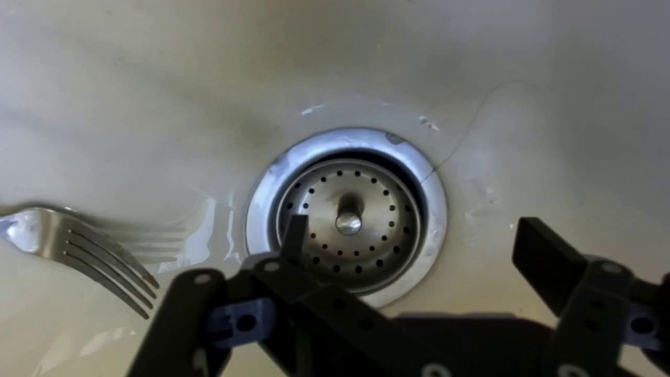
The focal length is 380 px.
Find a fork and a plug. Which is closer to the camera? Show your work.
Fork: at (95, 251), depth ≈ 18.1 cm
Plug: at (360, 243), depth ≈ 21.7 cm
Depths: 18.1 < 21.7
Answer: fork
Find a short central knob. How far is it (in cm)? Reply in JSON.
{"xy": [349, 224], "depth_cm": 21.0}
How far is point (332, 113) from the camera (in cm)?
18.4
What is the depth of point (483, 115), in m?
0.19
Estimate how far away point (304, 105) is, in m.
0.18
